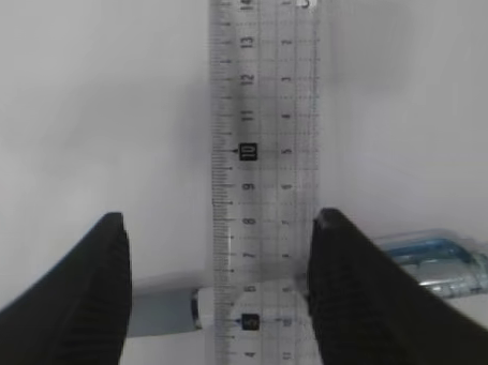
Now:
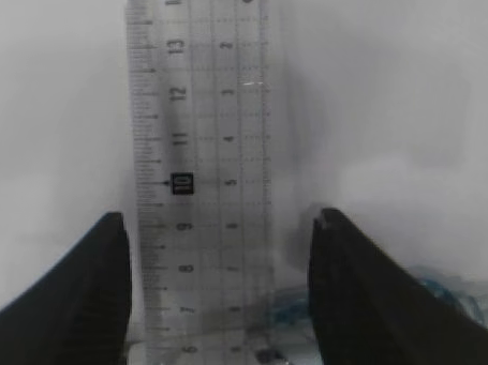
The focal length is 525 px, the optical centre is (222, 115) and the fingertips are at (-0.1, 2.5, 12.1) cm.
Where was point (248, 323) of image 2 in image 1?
[296, 269]
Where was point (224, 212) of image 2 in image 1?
[280, 175]
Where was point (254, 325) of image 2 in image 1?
[300, 271]
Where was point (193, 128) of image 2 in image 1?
[258, 107]
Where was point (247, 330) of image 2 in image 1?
[295, 274]
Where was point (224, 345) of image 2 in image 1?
[278, 286]
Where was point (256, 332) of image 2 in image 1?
[304, 276]
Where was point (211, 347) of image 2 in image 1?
[267, 287]
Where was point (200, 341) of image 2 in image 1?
[258, 282]
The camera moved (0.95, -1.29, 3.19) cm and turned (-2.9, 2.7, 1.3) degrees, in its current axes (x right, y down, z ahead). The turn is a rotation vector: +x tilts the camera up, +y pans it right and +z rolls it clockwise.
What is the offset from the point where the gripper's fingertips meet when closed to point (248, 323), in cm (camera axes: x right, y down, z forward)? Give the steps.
Match in image 1: (296, 269)
Lens distortion: small
Without the rotation = (296, 269) rotated by (2.9, -2.7, -1.3) degrees = (273, 238)
Shift in y = 238 - 323 = -85 px
Pixels from centre = 238 - 115 = 123 px
Depth = (focal length * move down - pixels from centre * move ahead) / shift = (525 * (-1.29) - 123 * 3.19) / (-85) = (-677.25 - 392.37) / (-85) = -1069.62 / (-85) = 12.6 cm
Right of the camera = (x - centre x) * depth / focal length = (248 - 222) * 12.6 / 525 = 0.6 cm
Down from the camera = (y - centre y) * depth / focal length = (323 - 115) * 12.6 / 525 = 5.0 cm
From the fingertips = (right, down, depth) - fingertips = (0.6, 5.0, 12.6) - (-0.1, 2.5, 12.1) = (0.7, 2.5, 0.5) cm
Between the fingers? no
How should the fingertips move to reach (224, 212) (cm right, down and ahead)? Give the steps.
Match in image 1: (280, 175)
Lens distortion: small
Without the rotation = (280, 175) rotated by (2.9, -2.7, -1.3) degrees = (256, 147)
Shift in y = 147 - 212 = -65 px
Pixels from centre = 147 - 115 = 32 px
Depth = (focal length * move down - pixels from centre * move ahead) / shift = (525 * (-1.29) - 32 * 3.19) / (-65) = (-677.25 - 102.08) / (-65) = -779.33 / (-65) = 12.0 cm
Right of the camera = (x - centre x) * depth / focal length = (224 - 222) * 12.0 / 525 = 0.0 cm
Down from the camera = (y - centre y) * depth / focal length = (212 - 115) * 12.0 / 525 = 2.2 cm
From the fingertips = (right, down, depth) - fingertips = (0.0, 2.2, 12.0) - (-0.1, 2.5, 12.1) = (0.1, -0.3, -0.1) cm
Between the fingers? yes
